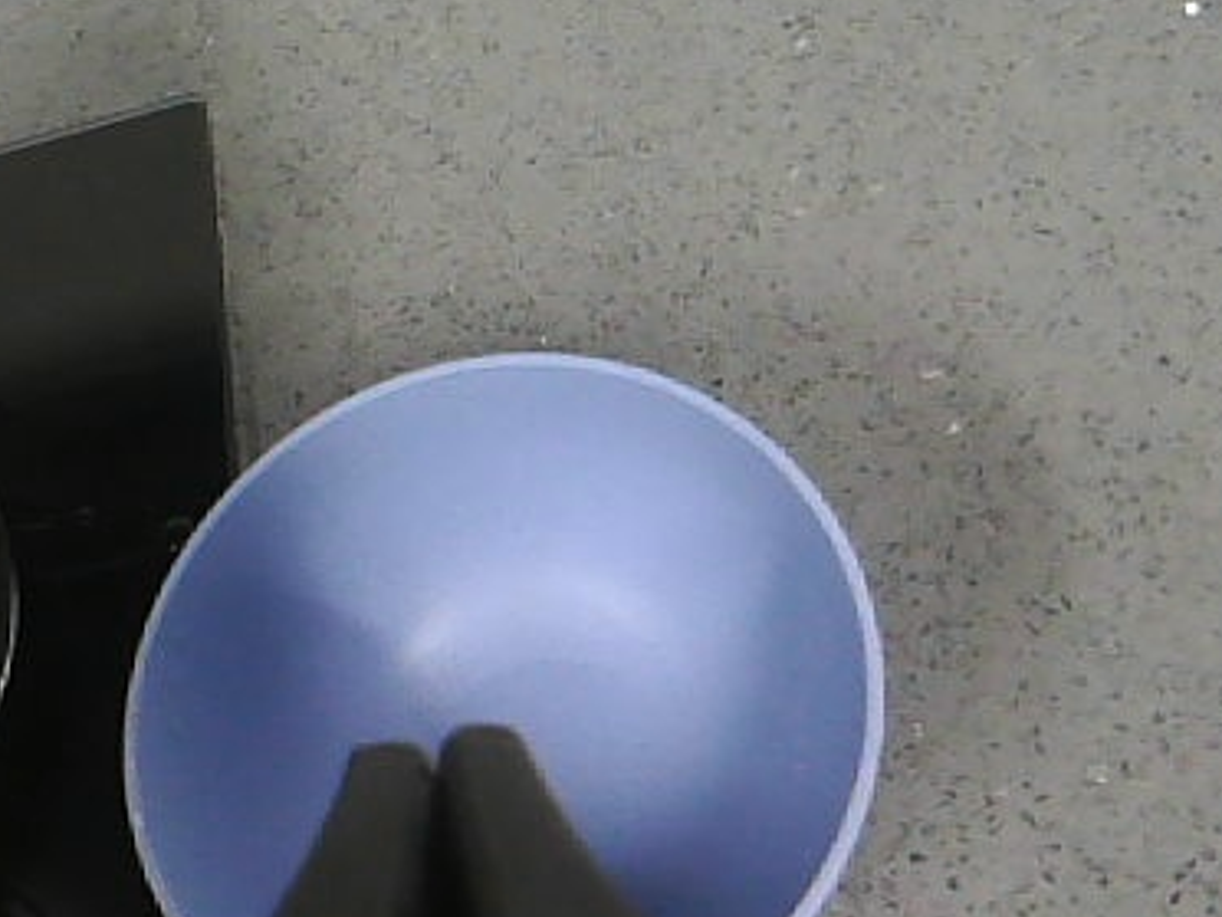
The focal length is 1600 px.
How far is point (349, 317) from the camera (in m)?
0.460
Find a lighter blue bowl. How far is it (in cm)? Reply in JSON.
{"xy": [556, 550], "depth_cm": 38.3}
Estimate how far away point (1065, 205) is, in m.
0.421
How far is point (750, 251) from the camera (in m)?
0.437
